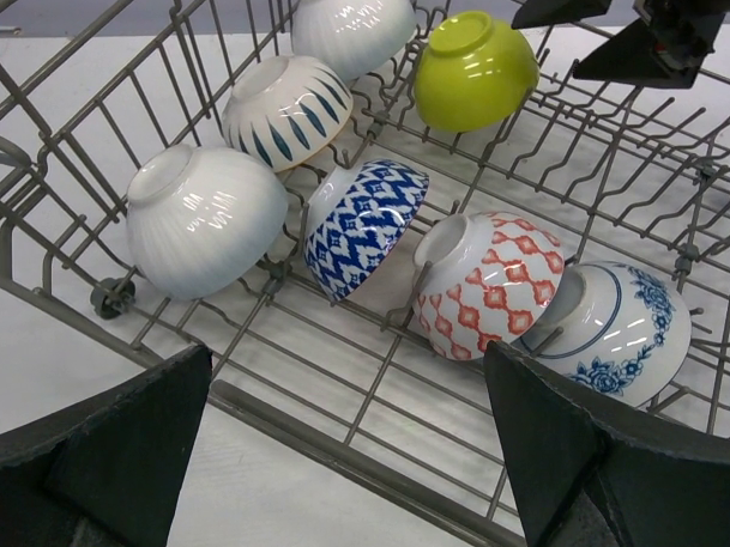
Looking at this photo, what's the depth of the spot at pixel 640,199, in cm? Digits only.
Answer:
43.5
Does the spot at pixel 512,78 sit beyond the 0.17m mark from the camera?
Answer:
yes
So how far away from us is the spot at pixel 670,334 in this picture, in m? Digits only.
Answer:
0.272
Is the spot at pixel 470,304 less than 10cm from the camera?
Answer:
no
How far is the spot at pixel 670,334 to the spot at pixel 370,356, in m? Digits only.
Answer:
0.204
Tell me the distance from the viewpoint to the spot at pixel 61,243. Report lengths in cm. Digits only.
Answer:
30.8
